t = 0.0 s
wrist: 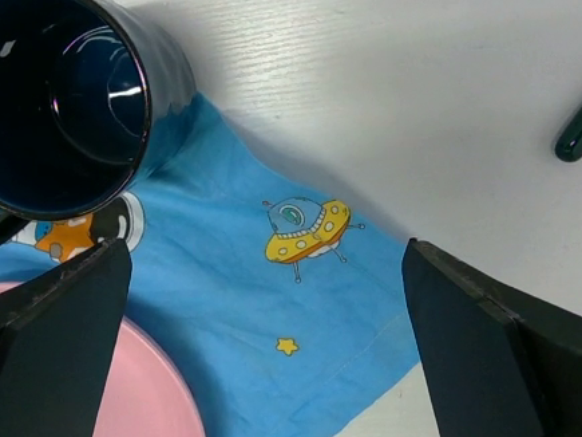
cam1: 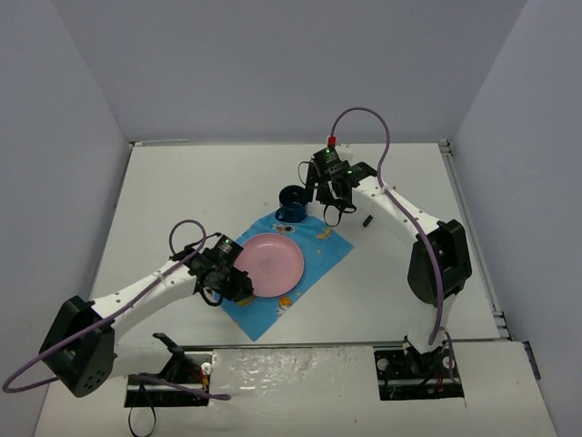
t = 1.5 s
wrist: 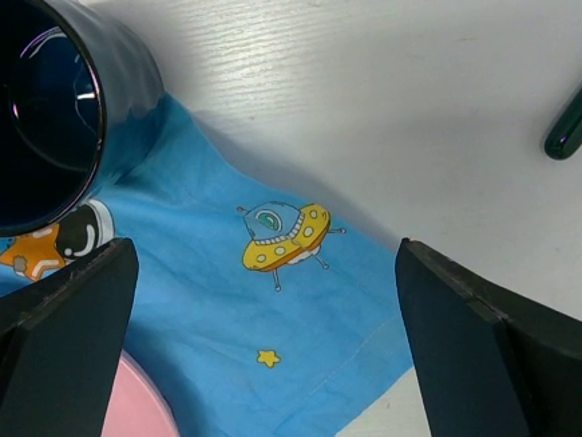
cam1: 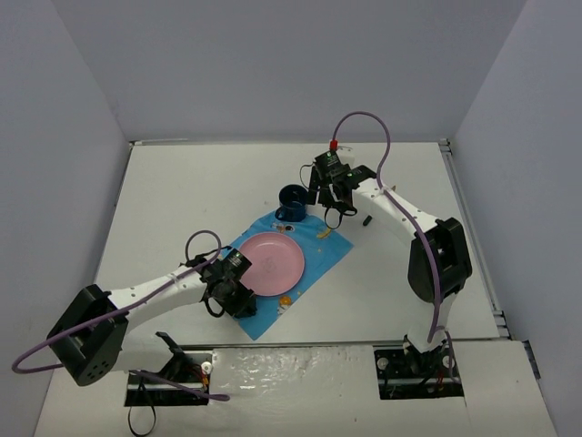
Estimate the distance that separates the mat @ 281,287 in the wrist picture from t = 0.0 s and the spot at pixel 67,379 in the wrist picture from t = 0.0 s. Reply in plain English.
A straight line from the mat @ 281,287 in the wrist picture from t = 0.0 s to the spot at pixel 67,379 in the wrist picture from t = 0.0 s would be 18.8 cm long.
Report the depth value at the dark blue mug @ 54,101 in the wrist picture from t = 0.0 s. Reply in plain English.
The distance between the lens and the dark blue mug @ 54,101 in the wrist picture from t = 0.0 s is 26.2 cm.
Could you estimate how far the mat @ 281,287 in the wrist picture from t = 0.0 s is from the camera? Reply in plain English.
In camera coordinates, the mat @ 281,287 in the wrist picture from t = 0.0 s has a depth of 29.0 cm.
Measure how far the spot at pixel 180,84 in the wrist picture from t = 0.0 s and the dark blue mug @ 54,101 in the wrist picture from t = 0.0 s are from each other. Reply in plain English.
In the real scene, the spot at pixel 180,84 in the wrist picture from t = 0.0 s and the dark blue mug @ 54,101 in the wrist picture from t = 0.0 s are separated by 8.1 cm, point to point.
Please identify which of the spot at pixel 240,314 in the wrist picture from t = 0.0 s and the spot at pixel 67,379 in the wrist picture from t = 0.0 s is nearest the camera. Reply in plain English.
Of the two, the spot at pixel 240,314 in the wrist picture from t = 0.0 s and the spot at pixel 67,379 in the wrist picture from t = 0.0 s, the one nearest the camera is the spot at pixel 67,379 in the wrist picture from t = 0.0 s.
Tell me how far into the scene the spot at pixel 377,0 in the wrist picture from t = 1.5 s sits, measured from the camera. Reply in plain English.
The z-distance from the camera to the spot at pixel 377,0 in the wrist picture from t = 1.5 s is 23.4 cm.
